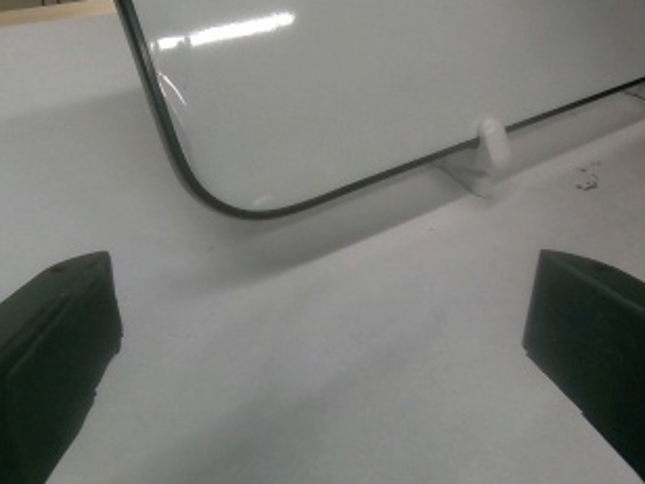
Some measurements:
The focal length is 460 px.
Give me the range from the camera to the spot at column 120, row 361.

Maybe 148 mm.

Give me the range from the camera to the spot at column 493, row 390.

Maybe 158 mm.

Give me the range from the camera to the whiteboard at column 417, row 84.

Maybe 191 mm.

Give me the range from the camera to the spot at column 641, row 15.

Maybe 262 mm.

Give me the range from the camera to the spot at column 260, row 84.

Maybe 158 mm.

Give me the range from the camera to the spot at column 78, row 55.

Maybe 282 mm.

